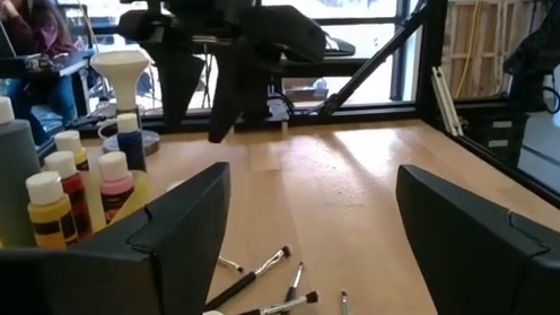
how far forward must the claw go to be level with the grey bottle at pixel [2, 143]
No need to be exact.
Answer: Roughly 22 cm.
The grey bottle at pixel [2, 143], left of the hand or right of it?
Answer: That's left.
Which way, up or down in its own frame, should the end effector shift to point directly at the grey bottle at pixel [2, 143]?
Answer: Shift down.
